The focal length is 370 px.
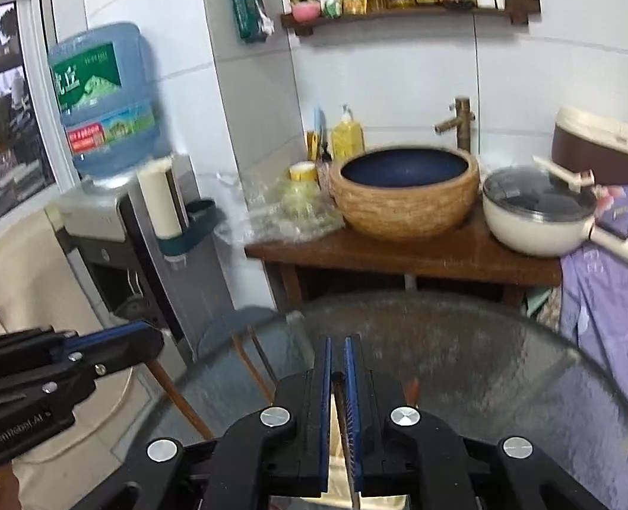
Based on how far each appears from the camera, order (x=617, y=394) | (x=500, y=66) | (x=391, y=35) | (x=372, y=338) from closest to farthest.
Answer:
(x=617, y=394)
(x=372, y=338)
(x=500, y=66)
(x=391, y=35)

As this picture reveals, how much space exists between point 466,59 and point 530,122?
270 mm

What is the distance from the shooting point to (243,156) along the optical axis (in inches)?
37.14

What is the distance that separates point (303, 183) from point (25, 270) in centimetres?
86.0

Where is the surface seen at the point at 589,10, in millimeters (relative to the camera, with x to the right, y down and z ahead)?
(774, -702, 638)

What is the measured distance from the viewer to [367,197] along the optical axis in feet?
2.616

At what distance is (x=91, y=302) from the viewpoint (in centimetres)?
103.1

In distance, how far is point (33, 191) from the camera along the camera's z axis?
86.5 cm

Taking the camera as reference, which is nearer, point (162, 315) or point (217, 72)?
point (217, 72)

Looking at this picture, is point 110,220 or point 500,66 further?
point 500,66

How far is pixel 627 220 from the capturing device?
56.9 centimetres

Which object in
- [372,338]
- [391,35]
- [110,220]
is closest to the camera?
[372,338]

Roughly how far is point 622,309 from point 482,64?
0.767 metres

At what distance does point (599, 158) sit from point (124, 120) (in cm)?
116.8

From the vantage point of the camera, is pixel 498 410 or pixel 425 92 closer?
pixel 498 410

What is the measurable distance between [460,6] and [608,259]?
719 millimetres

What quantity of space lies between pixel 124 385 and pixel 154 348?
1.229 meters

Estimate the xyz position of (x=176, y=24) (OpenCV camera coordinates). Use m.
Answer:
(-0.358, -0.581, 0.747)

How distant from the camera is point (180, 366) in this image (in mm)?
1041

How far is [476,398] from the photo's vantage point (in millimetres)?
470

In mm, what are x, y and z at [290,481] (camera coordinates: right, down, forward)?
(-6, 49, 68)

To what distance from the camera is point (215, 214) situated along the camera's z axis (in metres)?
0.966

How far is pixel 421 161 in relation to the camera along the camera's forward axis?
100.9 centimetres
